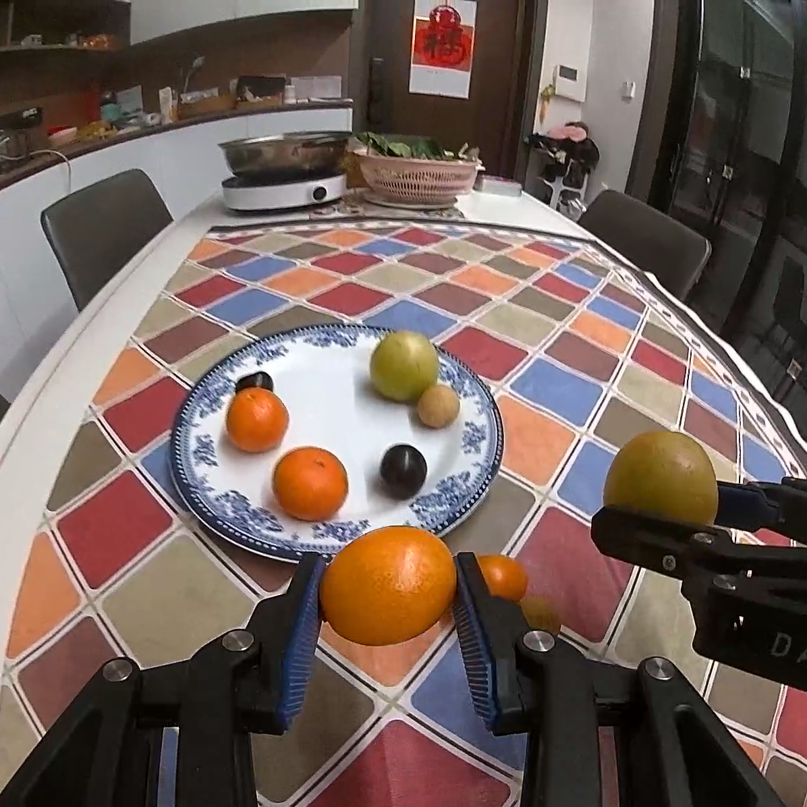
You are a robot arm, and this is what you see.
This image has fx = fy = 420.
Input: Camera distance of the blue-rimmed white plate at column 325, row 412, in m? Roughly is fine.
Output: The blue-rimmed white plate at column 325, row 412 has a depth from the camera of 0.28 m.
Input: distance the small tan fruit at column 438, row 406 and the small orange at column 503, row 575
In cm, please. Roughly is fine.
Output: The straight-line distance between the small tan fruit at column 438, row 406 and the small orange at column 503, row 575 is 12 cm.
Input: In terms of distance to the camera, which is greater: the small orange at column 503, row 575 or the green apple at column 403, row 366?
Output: Measured from the camera, the farther of the small orange at column 503, row 575 and the green apple at column 403, row 366 is the green apple.
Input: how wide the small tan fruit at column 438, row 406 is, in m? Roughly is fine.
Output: A gripper closing on the small tan fruit at column 438, row 406 needs an opening of about 0.03 m.
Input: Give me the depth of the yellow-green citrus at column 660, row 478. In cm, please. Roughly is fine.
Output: Along the camera's viewing axis, the yellow-green citrus at column 660, row 478 is 13 cm out.
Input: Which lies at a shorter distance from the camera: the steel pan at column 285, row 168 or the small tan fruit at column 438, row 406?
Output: Looking at the steel pan at column 285, row 168 and the small tan fruit at column 438, row 406, what sits nearer the lens is the small tan fruit.
